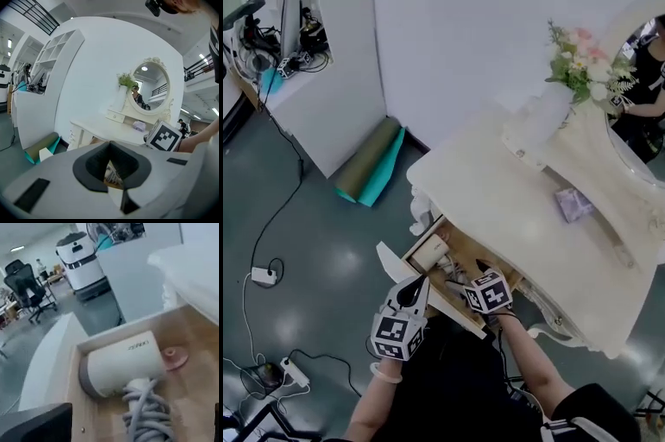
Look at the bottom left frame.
line length the spot at x=68, y=261 to the hair dryer seen at x=123, y=368	223.8 cm
the spot at x=175, y=304 camera distance	29.2 cm
the spot at x=19, y=241 to the spot at x=174, y=353 straight line	552.5 cm
direct distance the spot at x=27, y=328–the spot at x=175, y=304	304.0 cm
